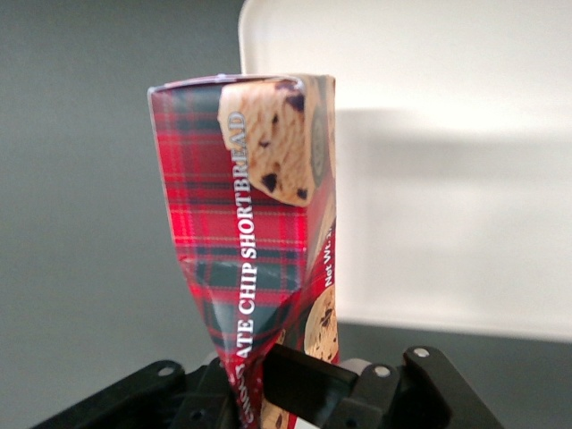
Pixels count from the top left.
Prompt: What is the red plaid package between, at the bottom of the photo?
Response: The black gripper fingers

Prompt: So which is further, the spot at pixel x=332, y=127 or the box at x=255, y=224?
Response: the spot at pixel x=332, y=127

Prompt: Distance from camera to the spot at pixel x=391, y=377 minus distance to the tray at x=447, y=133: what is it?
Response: -4.6 inches

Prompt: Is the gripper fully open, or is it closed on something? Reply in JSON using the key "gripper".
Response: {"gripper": "closed on something"}

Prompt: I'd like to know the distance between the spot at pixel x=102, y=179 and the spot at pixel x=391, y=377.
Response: 11.0 inches

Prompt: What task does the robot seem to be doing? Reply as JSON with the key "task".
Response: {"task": "picking up or moving a package of shortbread"}

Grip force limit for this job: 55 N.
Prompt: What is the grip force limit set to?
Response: 55 N

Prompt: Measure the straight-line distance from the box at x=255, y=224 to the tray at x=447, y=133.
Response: 7.0 inches

